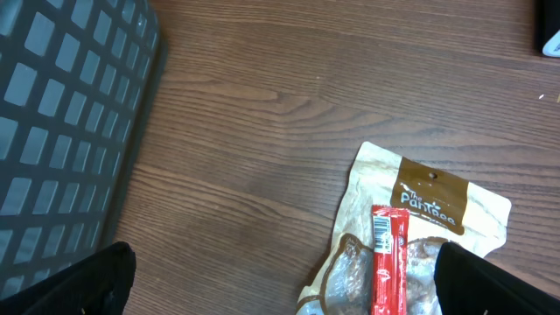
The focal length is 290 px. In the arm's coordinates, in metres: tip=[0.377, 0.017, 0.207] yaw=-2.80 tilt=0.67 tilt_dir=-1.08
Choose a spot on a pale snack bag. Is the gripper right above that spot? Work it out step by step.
Pale snack bag: pixel (459, 213)
Going straight down, the gripper lands at: (303, 231)
Offset right in the image ≈ 0.150 m
Offset up in the image ≈ 0.020 m
Image right, in the arm's axes = (cos(yaw), sin(yaw)) = (cos(-2.80), sin(-2.80)) = (-0.942, -0.335)
Image up, in the arm's axes = (-sin(yaw), cos(yaw)) = (0.335, -0.942)
Move = offset right × image right + offset up × image up = 0.150 × (-0.942, -0.335) + 0.020 × (0.335, -0.942) = (-0.135, -0.069) m
New position = tip + move = (0.377, 0.017) + (-0.135, -0.069) = (0.242, -0.052) m
Length of the move = √((-0.135)² + (-0.069)²) = 0.152 m
Lined up (within 0.02 m)? 0.152 ≥ 0.02, so no
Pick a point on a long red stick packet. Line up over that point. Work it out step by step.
Long red stick packet: pixel (389, 217)
Going straight down, the gripper lands at: (303, 231)
Offset right in the image ≈ 0.082 m
Offset up in the image ≈ 0.015 m
Image right, in the arm's axes = (cos(yaw), sin(yaw)) = (cos(-2.80), sin(-2.80)) = (-0.942, -0.335)
Image up, in the arm's axes = (-sin(yaw), cos(yaw)) = (0.335, -0.942)
Move = offset right × image right + offset up × image up = 0.082 × (-0.942, -0.335) + 0.015 × (0.335, -0.942) = (-0.072, -0.042) m
New position = tip + move = (0.377, 0.017) + (-0.072, -0.042) = (0.305, -0.025) m
Length of the move = √((-0.072)² + (-0.042)²) = 0.083 m
Lined up before moving (within 0.02 m)? 0.083 ≥ 0.02, so no
